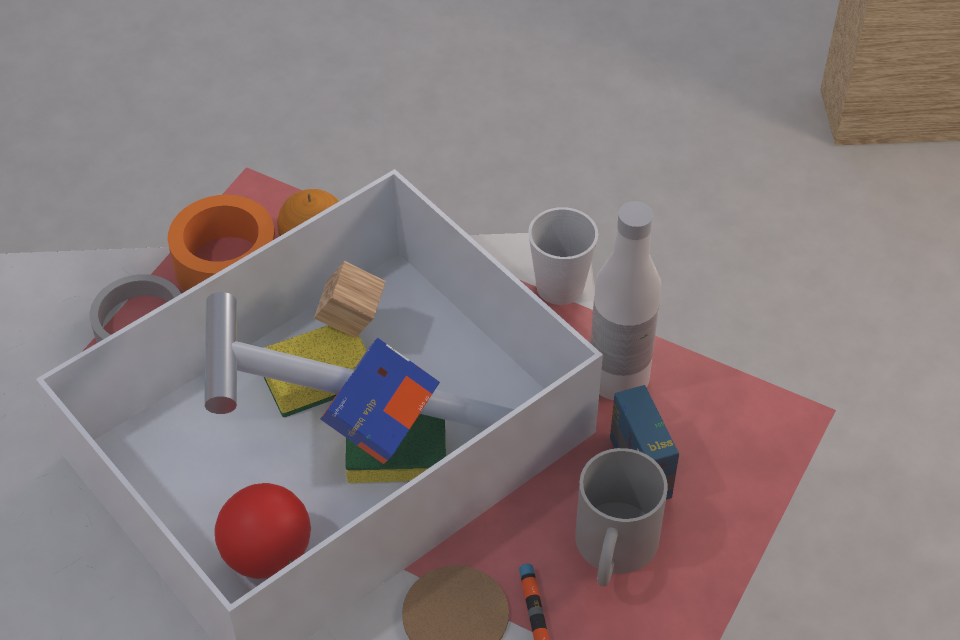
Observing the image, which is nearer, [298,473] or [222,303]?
[222,303]

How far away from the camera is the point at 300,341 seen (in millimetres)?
1553

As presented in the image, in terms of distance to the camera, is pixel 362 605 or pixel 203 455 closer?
pixel 362 605

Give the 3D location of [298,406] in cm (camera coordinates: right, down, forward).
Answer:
(-17.2, 8.2, 153.6)

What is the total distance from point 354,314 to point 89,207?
1.41m

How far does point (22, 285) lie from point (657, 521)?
700mm

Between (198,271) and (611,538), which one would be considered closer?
(611,538)

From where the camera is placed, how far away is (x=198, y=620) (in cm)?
140.2

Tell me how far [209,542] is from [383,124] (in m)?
1.58

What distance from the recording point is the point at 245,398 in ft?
5.10

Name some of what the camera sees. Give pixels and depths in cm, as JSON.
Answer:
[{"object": "box", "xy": [380, 401], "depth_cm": 142.6}, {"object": "hammer", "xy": [300, 371], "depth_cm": 141.4}]

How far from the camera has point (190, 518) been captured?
147.0 centimetres

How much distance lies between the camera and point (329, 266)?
1.60 m

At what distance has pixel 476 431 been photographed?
1.53 meters

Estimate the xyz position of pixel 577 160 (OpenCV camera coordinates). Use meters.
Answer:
(0.173, -0.283, 2.874)

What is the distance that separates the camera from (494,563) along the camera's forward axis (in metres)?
1.44

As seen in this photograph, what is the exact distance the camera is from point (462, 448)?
1376 mm

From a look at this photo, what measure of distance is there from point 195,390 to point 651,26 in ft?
5.80
